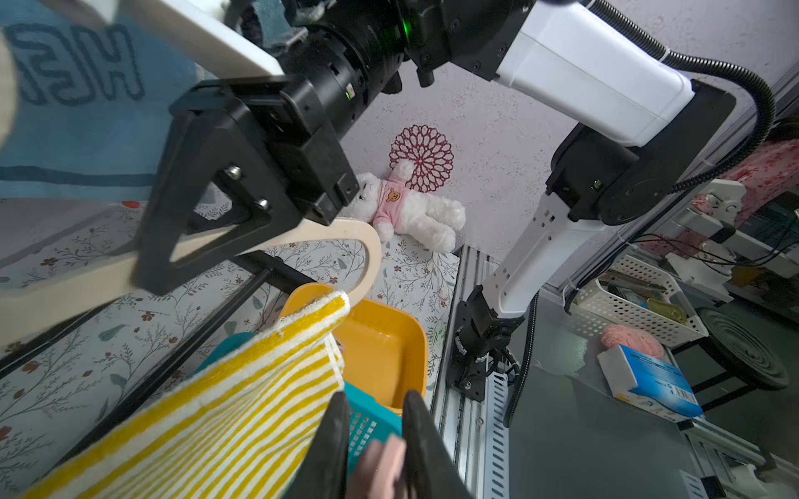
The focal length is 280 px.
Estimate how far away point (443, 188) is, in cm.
73.6
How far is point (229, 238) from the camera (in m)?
0.140
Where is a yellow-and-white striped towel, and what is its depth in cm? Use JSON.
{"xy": [216, 410], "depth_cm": 17.6}
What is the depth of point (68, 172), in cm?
23.8
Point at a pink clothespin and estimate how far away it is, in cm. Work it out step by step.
Pixel: (384, 462)
Opposite edges: (358, 464), (401, 473)
Span in pixels = √((401 - 358)² + (473 - 464)²) = 44 px
Real span ≈ 1.1 cm
Distance = focal length · real span / span in pixels = 280 · 1.1 / 44 = 7.0 cm
